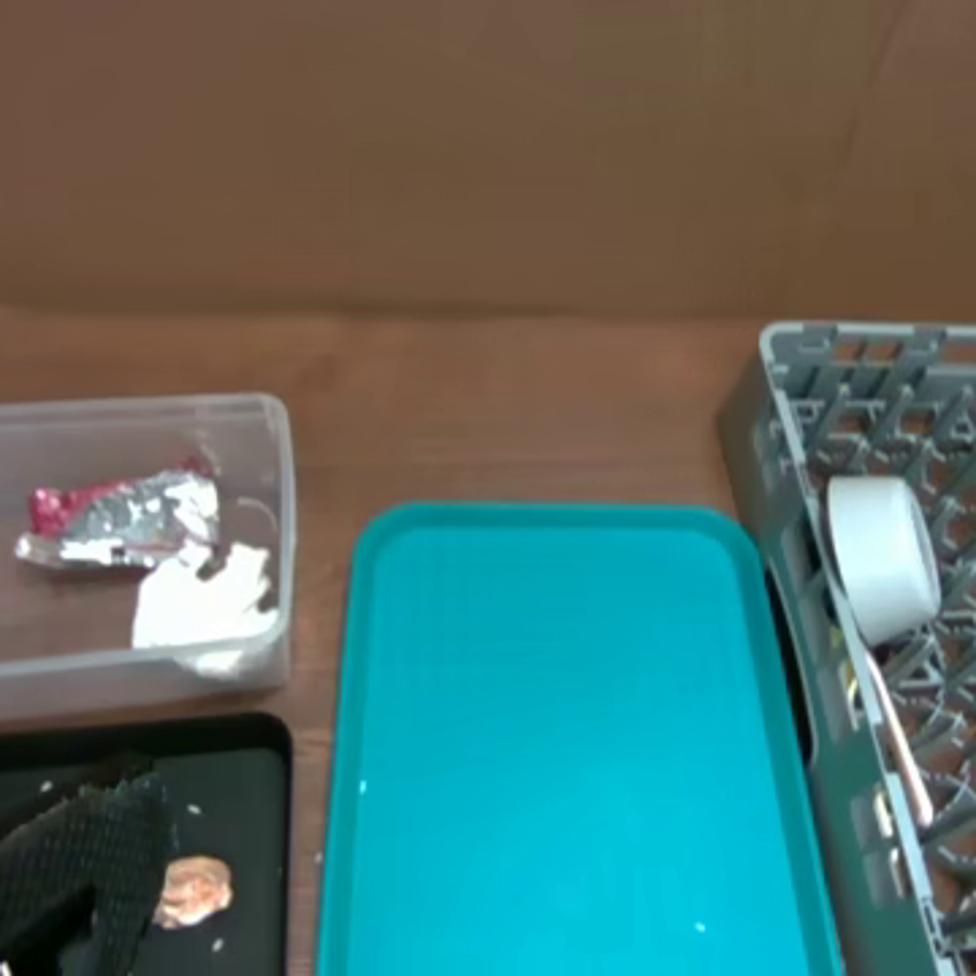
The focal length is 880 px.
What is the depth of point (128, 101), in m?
0.615
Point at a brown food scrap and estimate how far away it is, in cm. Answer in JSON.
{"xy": [196, 877], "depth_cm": 49.7}
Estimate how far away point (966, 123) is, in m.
0.694
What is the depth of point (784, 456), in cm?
64.1
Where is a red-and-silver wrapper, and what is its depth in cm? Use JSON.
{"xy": [126, 524], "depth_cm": 59.2}
